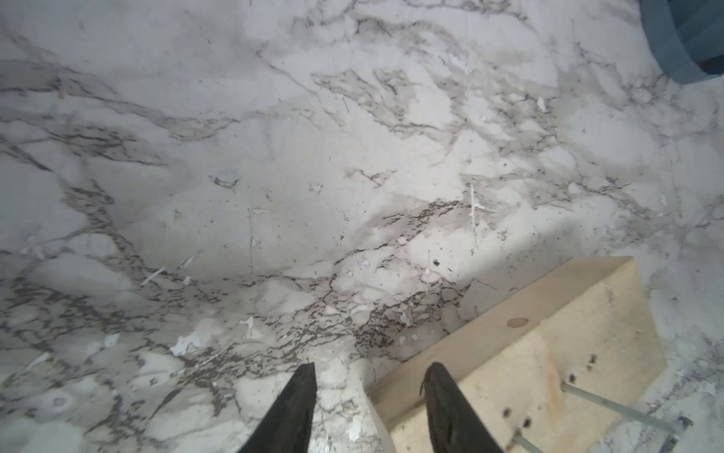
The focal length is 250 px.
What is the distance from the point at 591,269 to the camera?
18.0 cm

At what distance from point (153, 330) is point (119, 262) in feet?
0.112

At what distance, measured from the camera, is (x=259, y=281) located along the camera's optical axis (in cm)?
13.7

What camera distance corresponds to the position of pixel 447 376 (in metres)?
0.086

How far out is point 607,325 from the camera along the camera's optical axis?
6.40 inches

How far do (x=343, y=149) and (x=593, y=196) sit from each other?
8.98 inches

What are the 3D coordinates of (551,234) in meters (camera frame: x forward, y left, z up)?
(0.207, -0.151, -0.003)

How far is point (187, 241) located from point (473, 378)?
0.158 metres

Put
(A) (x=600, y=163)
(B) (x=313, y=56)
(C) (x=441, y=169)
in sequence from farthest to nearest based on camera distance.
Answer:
(A) (x=600, y=163) → (C) (x=441, y=169) → (B) (x=313, y=56)

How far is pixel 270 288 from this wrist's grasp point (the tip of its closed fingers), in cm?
7.1

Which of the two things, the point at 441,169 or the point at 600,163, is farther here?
the point at 600,163

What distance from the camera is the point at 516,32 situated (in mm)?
211

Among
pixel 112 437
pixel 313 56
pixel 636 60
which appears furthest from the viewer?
pixel 636 60

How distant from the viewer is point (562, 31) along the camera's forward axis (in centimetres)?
23.0

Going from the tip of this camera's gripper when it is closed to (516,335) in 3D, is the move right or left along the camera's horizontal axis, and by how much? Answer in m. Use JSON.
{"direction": "right", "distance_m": 0.084}

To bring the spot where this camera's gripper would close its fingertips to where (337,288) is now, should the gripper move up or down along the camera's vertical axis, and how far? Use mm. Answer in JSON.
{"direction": "up", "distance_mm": 18}

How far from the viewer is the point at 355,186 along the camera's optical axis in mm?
158

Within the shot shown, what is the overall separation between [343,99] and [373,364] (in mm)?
154

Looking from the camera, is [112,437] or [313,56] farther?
[313,56]

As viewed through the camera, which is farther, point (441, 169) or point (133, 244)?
point (441, 169)

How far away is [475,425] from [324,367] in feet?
0.321

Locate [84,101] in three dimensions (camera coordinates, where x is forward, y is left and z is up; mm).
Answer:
(120, 132, 57)

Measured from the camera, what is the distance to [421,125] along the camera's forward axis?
6.93 inches

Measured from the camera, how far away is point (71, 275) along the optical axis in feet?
0.373

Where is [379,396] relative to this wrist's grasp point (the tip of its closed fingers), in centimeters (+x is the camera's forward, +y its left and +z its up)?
(4.2, -0.8, -3.4)

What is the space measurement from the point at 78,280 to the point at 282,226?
0.091 meters

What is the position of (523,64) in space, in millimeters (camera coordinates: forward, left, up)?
(211, -131, 129)
